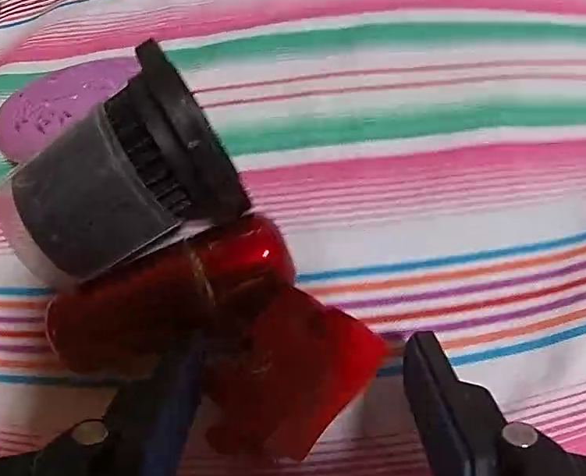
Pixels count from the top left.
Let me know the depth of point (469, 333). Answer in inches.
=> About 5.2 in
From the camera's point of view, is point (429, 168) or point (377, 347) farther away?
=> Point (429, 168)
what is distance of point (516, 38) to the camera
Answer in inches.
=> About 6.9 in
